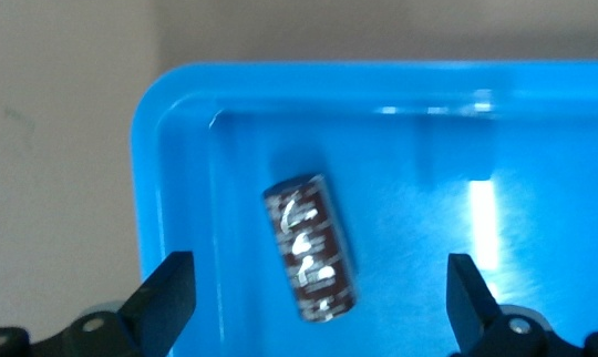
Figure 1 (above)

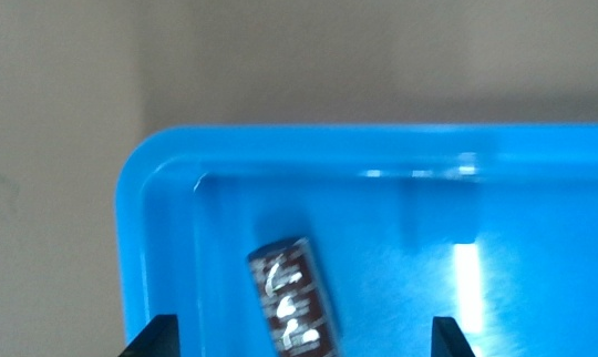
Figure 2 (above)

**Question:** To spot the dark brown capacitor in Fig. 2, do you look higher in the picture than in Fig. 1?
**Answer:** no

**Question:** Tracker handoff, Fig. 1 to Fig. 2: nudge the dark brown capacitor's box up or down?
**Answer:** down

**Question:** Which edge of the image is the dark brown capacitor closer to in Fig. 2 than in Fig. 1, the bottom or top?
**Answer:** bottom

